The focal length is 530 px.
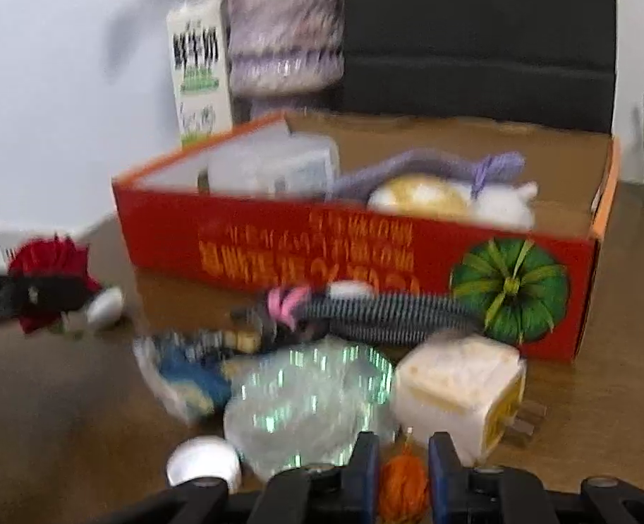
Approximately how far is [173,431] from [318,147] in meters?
0.237

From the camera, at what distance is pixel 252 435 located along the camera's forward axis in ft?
0.621

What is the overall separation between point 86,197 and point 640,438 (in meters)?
0.960

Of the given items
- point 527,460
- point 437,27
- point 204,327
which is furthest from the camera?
point 437,27

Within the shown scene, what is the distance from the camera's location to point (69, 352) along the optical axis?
0.303m

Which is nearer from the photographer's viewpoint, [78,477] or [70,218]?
[78,477]

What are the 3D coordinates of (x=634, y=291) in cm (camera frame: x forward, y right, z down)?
(29.5, 20.0, 1.5)

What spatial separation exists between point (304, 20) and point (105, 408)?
0.405m

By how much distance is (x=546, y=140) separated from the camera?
16.00 inches

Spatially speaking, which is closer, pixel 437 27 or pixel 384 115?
pixel 437 27

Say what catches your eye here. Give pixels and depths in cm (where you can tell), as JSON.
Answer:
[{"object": "white plug", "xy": [458, 396], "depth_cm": 18.5}, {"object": "shiny plastic wrap", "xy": [311, 403], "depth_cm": 17.9}, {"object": "bottle cap", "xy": [203, 465]}, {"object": "blue wrapper", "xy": [190, 368], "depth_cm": 22.1}, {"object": "small orange bud", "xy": [402, 493], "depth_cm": 11.2}]

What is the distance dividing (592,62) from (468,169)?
182 mm

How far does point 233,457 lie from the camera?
19.8 cm

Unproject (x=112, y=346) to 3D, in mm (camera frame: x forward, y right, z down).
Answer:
(304, -131, 48)

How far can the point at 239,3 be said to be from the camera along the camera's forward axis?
0.495 m

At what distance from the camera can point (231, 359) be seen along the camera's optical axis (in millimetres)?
204

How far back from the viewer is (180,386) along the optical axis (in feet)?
0.692

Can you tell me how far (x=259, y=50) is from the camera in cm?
50.0
